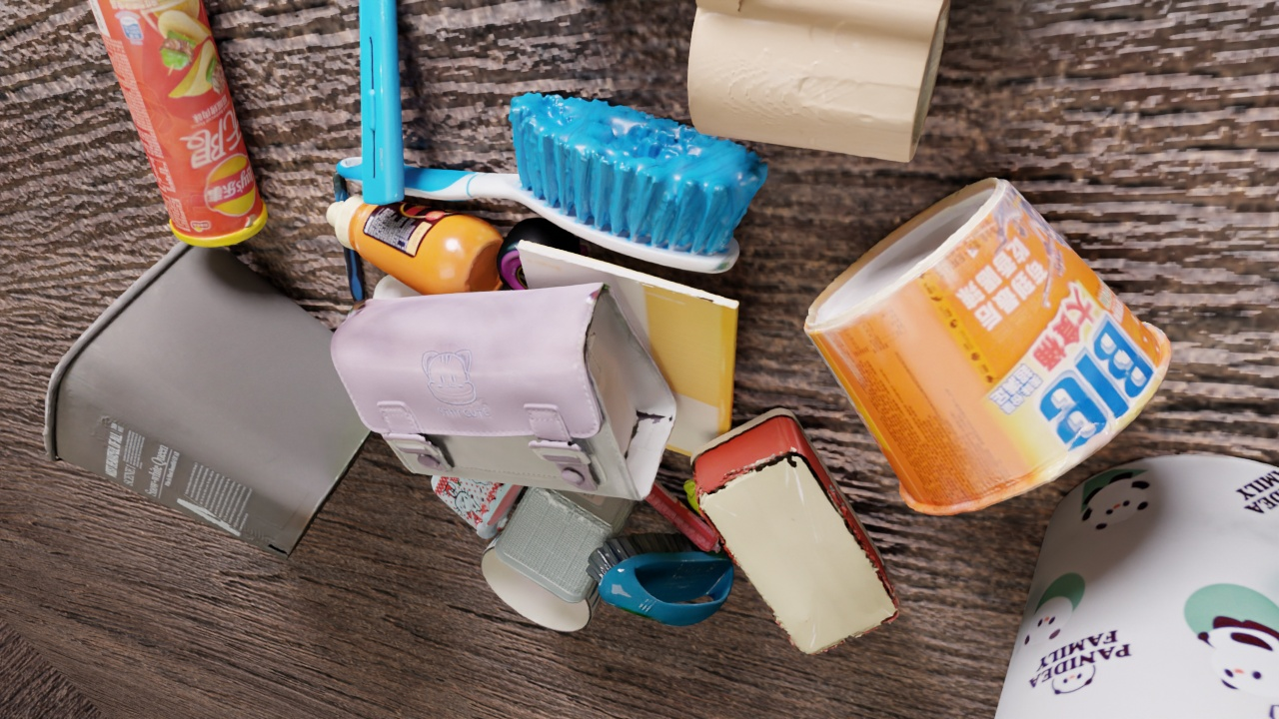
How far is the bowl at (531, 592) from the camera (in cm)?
85.5
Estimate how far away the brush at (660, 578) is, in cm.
72.1
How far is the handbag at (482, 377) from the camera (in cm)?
61.4
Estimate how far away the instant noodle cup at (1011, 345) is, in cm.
46.4
